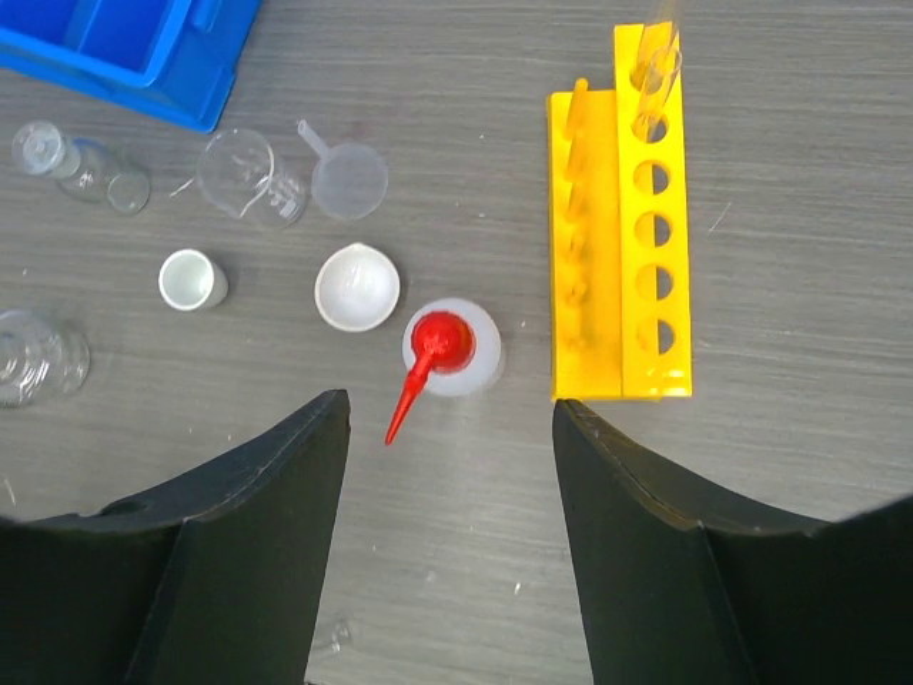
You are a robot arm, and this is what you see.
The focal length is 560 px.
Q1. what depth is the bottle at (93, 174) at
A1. Approx. 41.9 cm.

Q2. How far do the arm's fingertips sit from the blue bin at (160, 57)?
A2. Approx. 38.4 cm.

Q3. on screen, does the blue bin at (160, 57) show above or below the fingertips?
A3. Above.

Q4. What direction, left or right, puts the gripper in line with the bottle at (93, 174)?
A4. Left.

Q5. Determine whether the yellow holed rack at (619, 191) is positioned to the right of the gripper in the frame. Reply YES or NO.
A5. YES.

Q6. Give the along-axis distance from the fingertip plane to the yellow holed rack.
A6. Approx. 20.2 cm.

